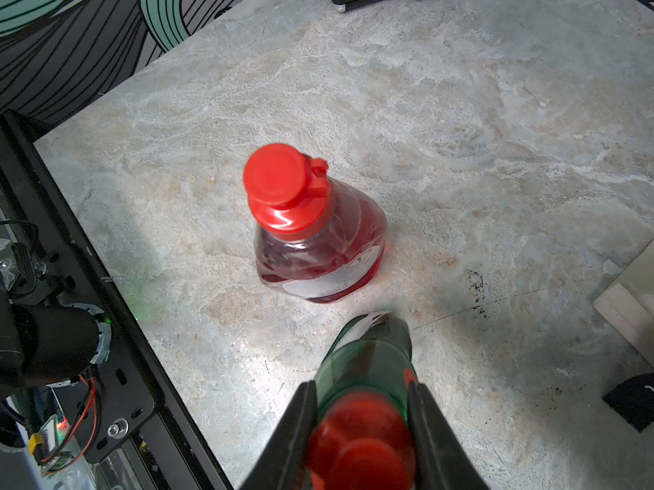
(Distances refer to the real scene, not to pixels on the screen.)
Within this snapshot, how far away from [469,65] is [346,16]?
0.184 metres

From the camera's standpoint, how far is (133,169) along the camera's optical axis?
0.367m

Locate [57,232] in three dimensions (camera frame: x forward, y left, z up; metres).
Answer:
(0.349, 0.299, 0.014)

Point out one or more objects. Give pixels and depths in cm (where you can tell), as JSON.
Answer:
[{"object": "red dish soap bottle", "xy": [321, 237], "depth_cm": 11.5}, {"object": "dark-green red-capped dish soap bottle", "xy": [363, 353]}]

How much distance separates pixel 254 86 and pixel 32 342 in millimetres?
328

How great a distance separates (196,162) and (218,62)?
145 millimetres

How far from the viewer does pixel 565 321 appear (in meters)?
0.245

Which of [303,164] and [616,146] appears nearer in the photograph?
[303,164]

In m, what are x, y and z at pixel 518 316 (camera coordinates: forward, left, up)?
(0.254, -0.191, -0.067)

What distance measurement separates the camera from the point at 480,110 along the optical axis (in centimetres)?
31.8

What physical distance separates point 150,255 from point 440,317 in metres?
0.322

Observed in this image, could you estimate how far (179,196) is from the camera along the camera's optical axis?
34.8cm

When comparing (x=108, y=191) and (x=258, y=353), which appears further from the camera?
(x=108, y=191)

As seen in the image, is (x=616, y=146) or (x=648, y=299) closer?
(x=648, y=299)

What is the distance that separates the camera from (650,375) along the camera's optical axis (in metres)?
0.201

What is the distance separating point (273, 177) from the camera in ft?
0.307

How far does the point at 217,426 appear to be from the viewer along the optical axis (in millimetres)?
276

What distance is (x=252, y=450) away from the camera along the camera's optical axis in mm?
265
